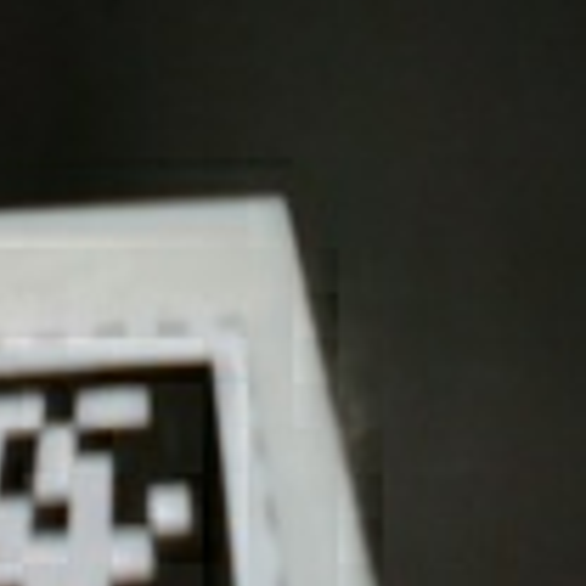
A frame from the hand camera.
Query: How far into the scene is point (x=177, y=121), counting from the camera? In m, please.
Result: About 0.130 m.
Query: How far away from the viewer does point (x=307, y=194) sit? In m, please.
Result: It's about 0.136 m away.
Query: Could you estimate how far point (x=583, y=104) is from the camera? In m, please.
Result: Its depth is about 0.140 m.
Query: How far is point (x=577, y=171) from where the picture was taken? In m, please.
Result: I'd estimate 0.143 m.
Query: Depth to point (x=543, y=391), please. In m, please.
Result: 0.152 m or so.
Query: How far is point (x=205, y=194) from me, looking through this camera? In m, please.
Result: About 0.134 m.
